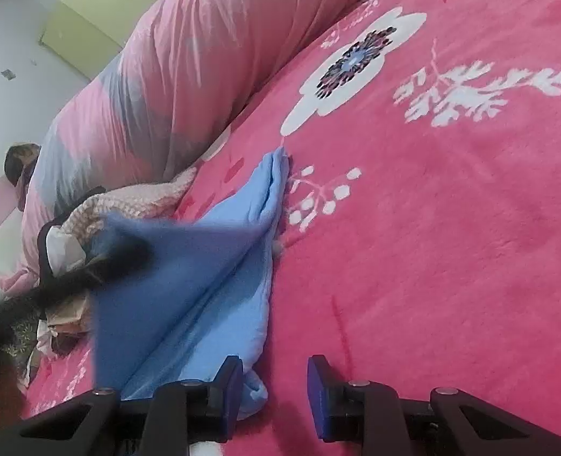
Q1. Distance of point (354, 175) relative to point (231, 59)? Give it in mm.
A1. approx 570 millimetres

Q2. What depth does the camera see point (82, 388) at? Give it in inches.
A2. About 18.8 inches from the camera.

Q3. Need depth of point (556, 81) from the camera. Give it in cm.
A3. Looks like 16.3 centimetres.

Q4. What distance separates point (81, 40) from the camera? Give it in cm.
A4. The camera is 207.7 centimetres from point (81, 40).

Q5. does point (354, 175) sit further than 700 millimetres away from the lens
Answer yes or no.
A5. no

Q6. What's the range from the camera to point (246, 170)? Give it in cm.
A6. Somewhere near 55.1 centimetres.

